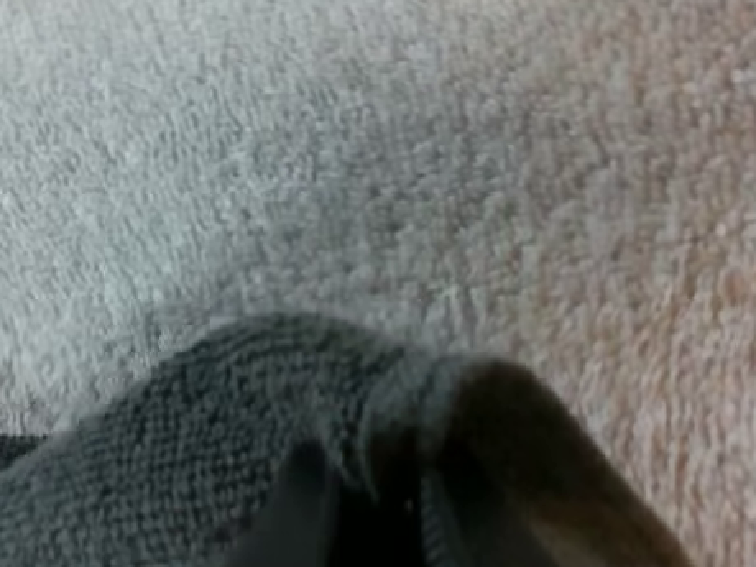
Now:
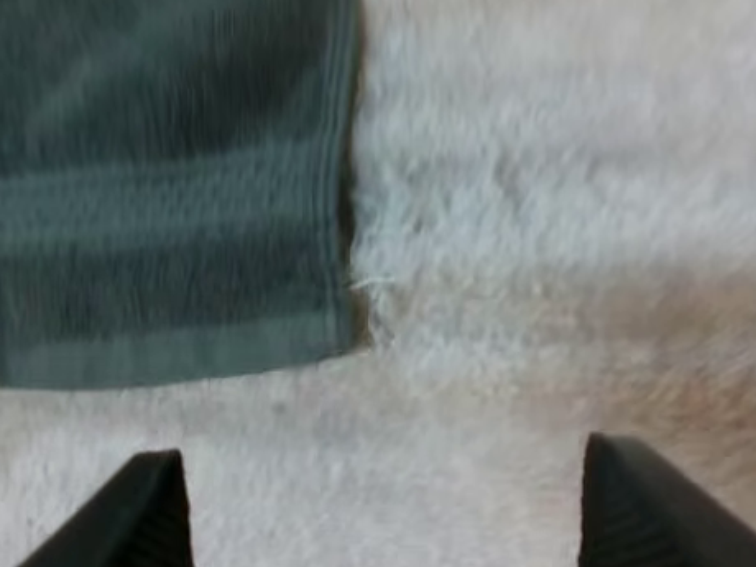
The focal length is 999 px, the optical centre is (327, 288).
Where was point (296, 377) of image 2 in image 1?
out of view
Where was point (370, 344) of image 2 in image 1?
out of view
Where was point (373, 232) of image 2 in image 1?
out of view
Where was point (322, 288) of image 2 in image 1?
out of view
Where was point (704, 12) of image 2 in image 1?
out of view
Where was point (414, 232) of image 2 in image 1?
out of view
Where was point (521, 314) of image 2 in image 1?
out of view
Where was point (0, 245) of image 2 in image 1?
out of view
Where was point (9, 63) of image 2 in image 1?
out of view
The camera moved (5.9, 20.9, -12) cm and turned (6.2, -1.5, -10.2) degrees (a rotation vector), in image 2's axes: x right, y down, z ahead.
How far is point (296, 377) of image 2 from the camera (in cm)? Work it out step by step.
Match in image 1: out of view, so can't triangulate
Depth by eye ≈ 29.4 cm
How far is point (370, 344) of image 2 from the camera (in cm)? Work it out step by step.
Match in image 1: out of view, so can't triangulate
Depth by eye ≈ 28.5 cm
